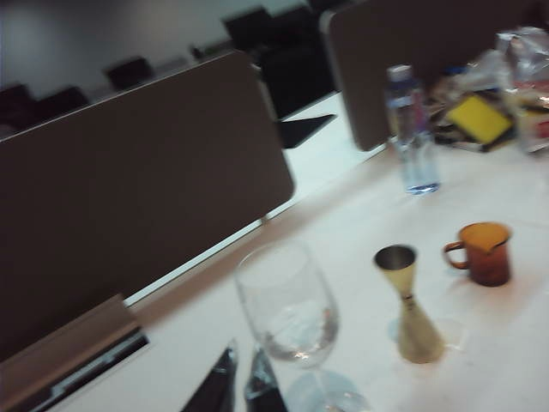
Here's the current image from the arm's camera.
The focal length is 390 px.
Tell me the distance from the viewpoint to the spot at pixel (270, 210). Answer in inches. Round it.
32 in.
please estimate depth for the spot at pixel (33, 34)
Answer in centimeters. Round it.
297 cm.
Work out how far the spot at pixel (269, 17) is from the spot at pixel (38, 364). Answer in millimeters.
3155 mm.
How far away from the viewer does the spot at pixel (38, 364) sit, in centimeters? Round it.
59 cm.
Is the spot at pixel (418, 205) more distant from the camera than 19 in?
Yes.
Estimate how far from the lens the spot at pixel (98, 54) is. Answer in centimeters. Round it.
321 cm.
